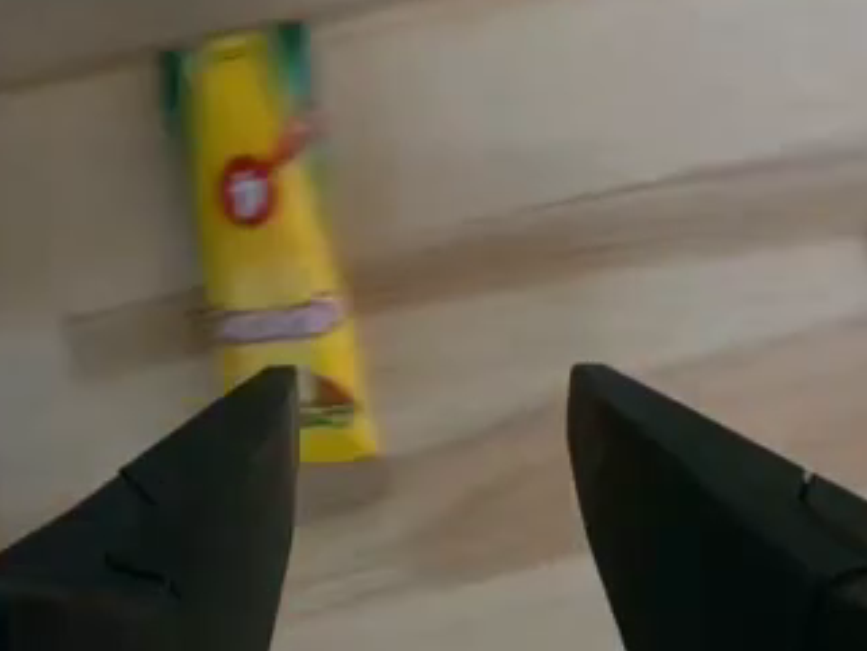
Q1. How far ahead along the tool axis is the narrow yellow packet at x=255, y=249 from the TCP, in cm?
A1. 7.9 centimeters

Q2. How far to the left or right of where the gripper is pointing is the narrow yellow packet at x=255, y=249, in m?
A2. Left: 0.033 meters

